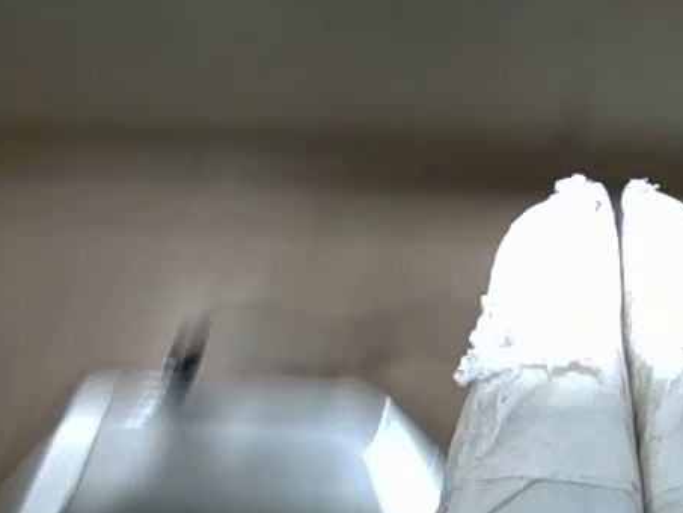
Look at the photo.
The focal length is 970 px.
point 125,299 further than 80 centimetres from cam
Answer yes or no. Yes
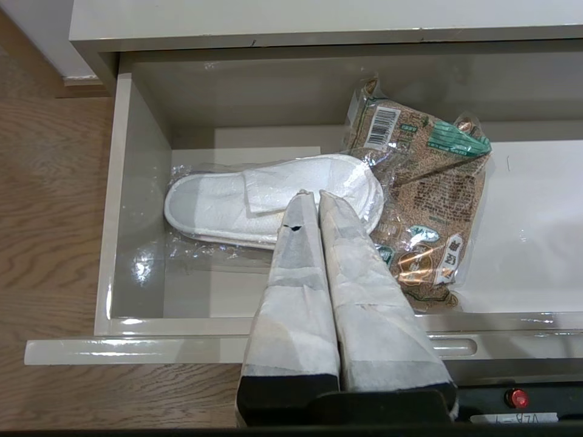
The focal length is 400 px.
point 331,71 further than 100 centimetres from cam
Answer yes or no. No
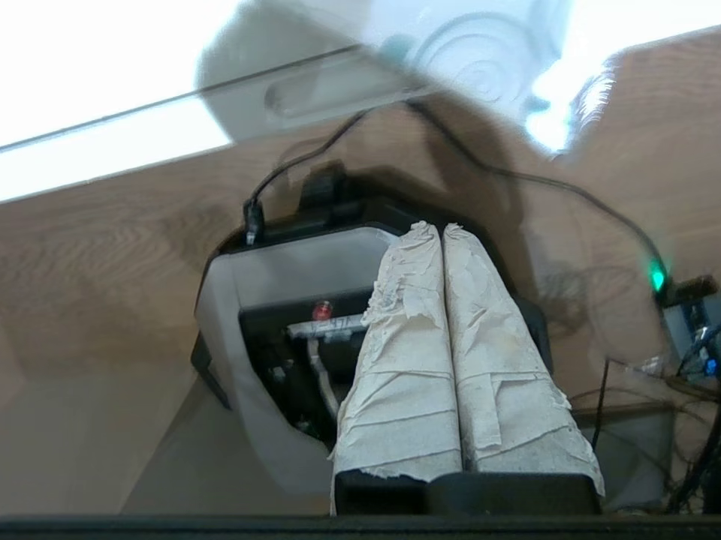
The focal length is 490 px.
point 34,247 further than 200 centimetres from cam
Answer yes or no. No
